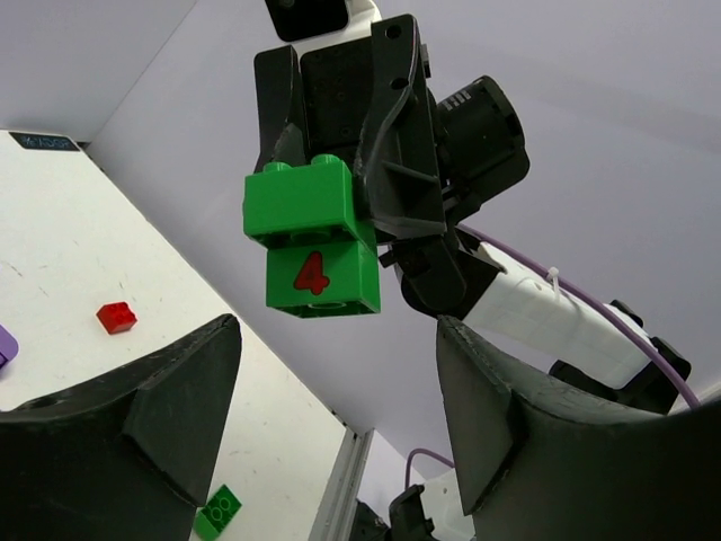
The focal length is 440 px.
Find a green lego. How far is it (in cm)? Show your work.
Pixel: (294, 205)
Edge pixels: (243, 201), (352, 201)
Size in pixels = 352 - 243 = 109 px
True size ~ 3.3 cm
Distance = focal length * true size / size in pixels = 440 * 3.3 / 109 = 13.3 cm
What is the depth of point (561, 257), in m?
0.68
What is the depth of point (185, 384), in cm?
10.2
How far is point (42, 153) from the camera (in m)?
0.66
